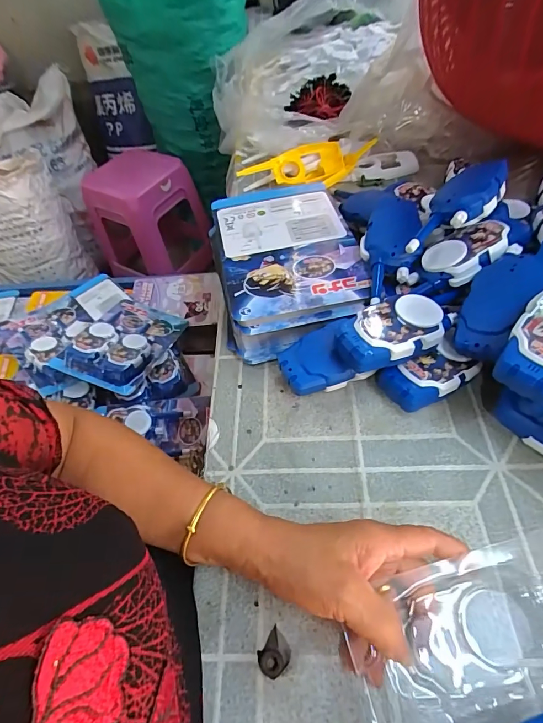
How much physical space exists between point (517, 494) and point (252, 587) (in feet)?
0.77

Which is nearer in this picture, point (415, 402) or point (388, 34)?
point (415, 402)

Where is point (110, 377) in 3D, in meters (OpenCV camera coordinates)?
(-0.300, 0.029, 0.720)

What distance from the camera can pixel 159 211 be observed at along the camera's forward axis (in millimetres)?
1283

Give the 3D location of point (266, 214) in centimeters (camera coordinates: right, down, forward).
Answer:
(-0.7, -20.5, 53.6)

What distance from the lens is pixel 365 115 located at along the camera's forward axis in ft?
2.27

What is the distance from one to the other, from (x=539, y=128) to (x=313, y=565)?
655mm

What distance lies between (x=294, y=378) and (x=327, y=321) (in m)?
0.08

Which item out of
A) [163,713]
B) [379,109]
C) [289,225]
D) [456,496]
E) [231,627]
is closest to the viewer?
[163,713]

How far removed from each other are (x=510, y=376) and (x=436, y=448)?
0.327 feet

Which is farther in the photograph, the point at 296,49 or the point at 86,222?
the point at 86,222

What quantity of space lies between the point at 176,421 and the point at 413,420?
0.46 meters

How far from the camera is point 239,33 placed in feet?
4.07

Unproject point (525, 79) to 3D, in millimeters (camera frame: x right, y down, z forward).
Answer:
(340, -379, 518)

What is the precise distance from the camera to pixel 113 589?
19.0cm

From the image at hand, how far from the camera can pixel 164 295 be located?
964 mm

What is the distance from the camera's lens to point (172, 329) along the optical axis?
851 mm

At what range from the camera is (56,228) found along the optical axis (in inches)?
50.04

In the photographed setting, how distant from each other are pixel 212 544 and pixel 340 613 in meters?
0.10

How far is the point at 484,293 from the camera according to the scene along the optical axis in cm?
36.9

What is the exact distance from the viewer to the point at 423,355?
1.238ft

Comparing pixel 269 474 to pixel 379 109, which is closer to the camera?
pixel 269 474

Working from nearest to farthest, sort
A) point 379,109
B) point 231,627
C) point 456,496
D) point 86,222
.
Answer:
point 231,627
point 456,496
point 379,109
point 86,222
